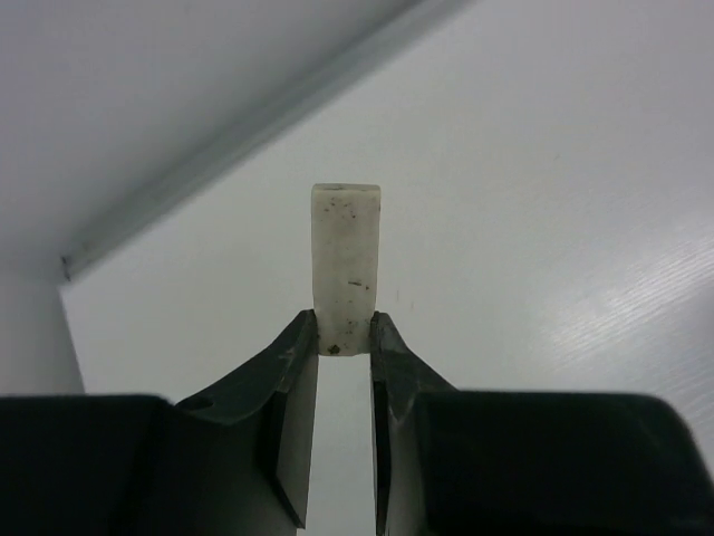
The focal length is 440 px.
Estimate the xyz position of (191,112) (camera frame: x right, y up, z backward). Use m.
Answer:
(-0.181, 0.173, -0.464)

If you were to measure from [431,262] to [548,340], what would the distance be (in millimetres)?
113

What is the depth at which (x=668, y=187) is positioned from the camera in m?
0.337

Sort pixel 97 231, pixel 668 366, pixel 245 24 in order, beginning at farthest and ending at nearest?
pixel 97 231
pixel 245 24
pixel 668 366

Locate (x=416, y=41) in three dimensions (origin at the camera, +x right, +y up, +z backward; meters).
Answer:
(0.057, 0.234, -0.437)

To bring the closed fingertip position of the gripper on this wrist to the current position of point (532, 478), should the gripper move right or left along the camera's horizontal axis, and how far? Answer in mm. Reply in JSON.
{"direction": "right", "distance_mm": 18}

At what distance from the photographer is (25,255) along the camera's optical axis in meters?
0.528

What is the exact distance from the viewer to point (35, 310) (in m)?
0.572

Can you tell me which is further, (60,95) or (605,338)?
(60,95)

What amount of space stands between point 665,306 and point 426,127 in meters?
0.248

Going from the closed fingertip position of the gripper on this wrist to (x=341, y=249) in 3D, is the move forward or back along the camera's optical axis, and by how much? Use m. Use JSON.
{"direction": "back", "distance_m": 0.024}

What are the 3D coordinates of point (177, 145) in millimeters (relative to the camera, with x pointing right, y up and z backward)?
(-207, 146, -492)

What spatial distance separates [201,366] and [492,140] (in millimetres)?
348

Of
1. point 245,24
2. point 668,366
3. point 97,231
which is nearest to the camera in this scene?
point 668,366

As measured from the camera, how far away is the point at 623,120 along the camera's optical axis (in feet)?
1.177

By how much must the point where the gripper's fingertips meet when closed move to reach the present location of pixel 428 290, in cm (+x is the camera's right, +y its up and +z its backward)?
(6.5, 0.2, -22.7)

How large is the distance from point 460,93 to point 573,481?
428 mm

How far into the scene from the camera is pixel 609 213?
0.346 metres

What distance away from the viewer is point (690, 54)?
0.354 metres

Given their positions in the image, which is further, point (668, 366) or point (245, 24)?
point (245, 24)

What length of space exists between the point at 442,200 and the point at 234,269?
215mm

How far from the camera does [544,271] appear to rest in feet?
1.153

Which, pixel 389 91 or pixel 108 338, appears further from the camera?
pixel 108 338

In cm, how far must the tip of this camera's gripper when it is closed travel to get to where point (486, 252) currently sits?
24.9

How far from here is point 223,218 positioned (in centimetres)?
45.8

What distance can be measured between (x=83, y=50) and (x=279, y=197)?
8.15 inches

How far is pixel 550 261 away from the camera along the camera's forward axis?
1.153 ft
